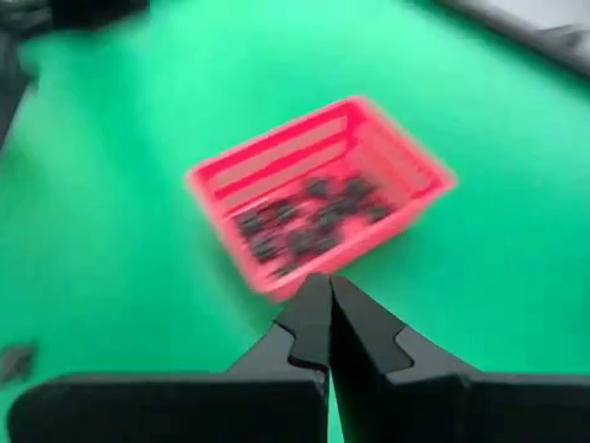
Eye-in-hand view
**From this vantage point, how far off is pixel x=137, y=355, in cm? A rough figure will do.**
About 27cm.

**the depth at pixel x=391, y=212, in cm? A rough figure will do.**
About 32cm.

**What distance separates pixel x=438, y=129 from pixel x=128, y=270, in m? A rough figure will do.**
About 0.30m.

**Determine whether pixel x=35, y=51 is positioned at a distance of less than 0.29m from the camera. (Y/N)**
N.

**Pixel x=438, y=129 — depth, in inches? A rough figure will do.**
About 15in.

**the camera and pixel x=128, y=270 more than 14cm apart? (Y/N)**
Y.

